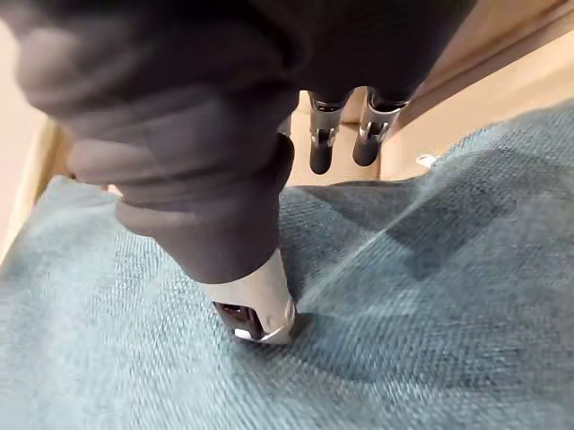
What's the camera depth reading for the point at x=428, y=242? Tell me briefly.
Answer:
Roughly 11.4cm.
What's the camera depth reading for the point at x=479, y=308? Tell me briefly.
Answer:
Roughly 9.7cm.
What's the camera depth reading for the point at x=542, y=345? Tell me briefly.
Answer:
Roughly 9.3cm.
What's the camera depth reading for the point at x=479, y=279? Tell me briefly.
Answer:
Roughly 10.3cm.
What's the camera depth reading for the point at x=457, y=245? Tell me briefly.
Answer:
Roughly 11.1cm.
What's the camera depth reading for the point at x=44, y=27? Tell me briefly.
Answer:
Roughly 3.8cm.
